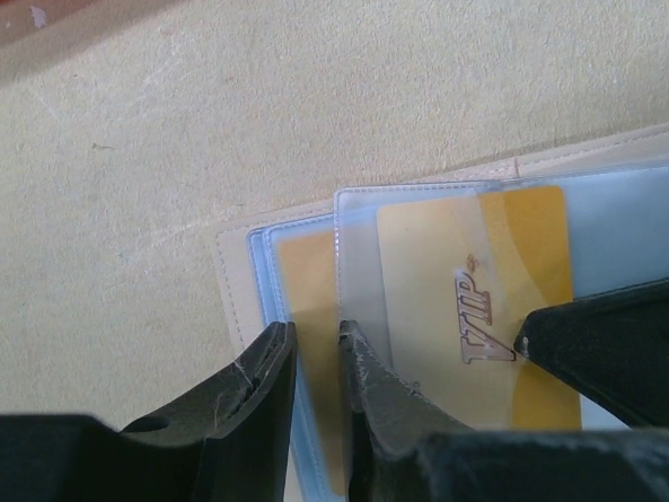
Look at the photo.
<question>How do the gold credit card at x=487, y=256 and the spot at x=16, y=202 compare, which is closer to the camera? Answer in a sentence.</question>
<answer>From the camera's viewpoint, the closer of the gold credit card at x=487, y=256 and the spot at x=16, y=202 is the gold credit card at x=487, y=256.</answer>
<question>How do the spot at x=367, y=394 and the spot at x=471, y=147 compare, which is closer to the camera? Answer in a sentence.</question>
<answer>From the camera's viewpoint, the closer of the spot at x=367, y=394 and the spot at x=471, y=147 is the spot at x=367, y=394.</answer>
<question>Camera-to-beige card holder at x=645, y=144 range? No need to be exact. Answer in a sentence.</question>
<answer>Along the camera's viewing axis, the beige card holder at x=645, y=144 is 0.15 m out.</answer>
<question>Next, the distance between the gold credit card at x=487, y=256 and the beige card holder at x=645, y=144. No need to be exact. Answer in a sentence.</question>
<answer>A string stretched from the gold credit card at x=487, y=256 to the beige card holder at x=645, y=144 would measure 0.06 m.</answer>
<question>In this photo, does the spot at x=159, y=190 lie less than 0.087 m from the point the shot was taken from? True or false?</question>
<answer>false</answer>
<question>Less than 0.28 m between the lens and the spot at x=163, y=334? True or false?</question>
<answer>true</answer>
